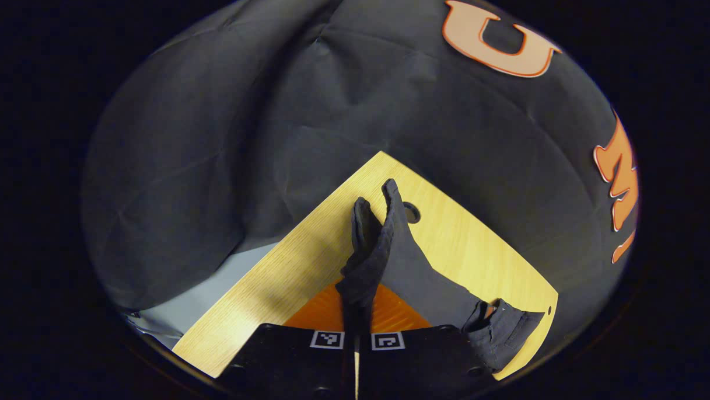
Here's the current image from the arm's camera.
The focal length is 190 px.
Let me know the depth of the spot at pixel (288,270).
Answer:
approximately 22.9 cm
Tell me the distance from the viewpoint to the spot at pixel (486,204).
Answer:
approximately 46.4 cm
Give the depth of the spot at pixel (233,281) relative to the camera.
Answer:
approximately 80.3 cm
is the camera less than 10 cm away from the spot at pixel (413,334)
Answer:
yes
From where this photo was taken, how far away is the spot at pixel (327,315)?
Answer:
approximately 8.8 cm
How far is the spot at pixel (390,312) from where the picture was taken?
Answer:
approximately 9.0 cm
